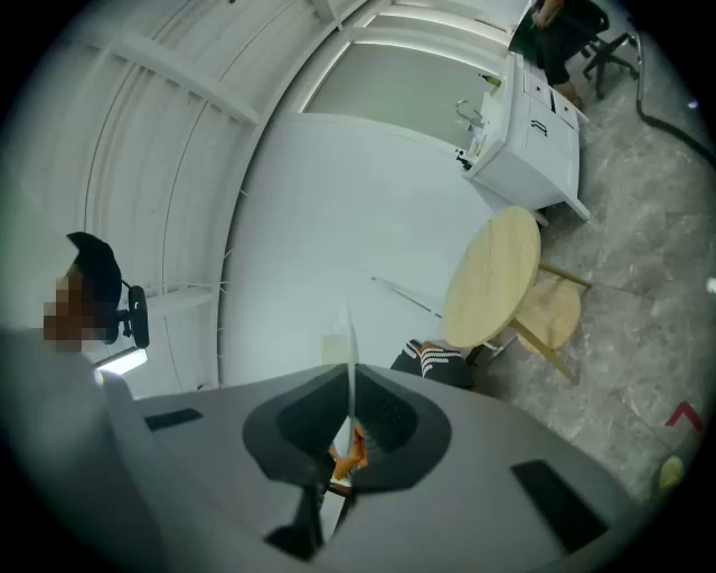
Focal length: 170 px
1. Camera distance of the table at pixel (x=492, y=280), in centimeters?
around 44.5 centimeters
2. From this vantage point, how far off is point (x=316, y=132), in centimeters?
around 109.2 centimeters
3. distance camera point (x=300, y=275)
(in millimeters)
around 1364 millimeters
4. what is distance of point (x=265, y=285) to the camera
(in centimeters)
around 147.2 centimeters
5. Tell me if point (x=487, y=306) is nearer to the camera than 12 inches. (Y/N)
N
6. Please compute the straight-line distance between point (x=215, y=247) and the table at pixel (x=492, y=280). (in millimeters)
around 2041 millimeters
